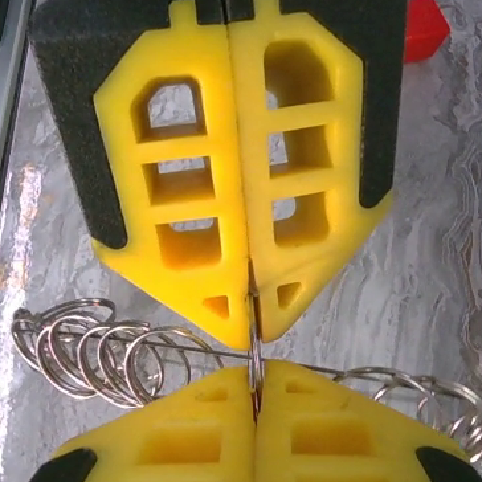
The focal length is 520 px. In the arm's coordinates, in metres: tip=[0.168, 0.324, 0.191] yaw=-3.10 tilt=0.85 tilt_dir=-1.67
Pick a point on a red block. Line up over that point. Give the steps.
Red block: at (427, 25)
Where the gripper would land: (200, 403)
Offset right in the picture ~ 0.131 m
Offset up in the picture ~ 0.210 m
Picture right, in the arm's axes = (cos(yaw), sin(yaw)) = (cos(-3.10), sin(-3.10)) = (-0.999, -0.042)
Picture up, in the arm's axes = (-sin(yaw), cos(yaw)) = (0.042, -0.999)
Move = offset right * picture right + offset up * picture up = 0.131 * (-0.999, -0.042) + 0.210 * (0.042, -0.999) = (-0.122, -0.215) m
New position = tip + move = (0.168, 0.324) + (-0.122, -0.215) = (0.046, 0.109) m
Distance to move = sqrt((-0.122)**2 + (-0.215)**2) = 0.247 m
Lined up before the move (within 0.02 m)? 0.247 >= 0.02, so no
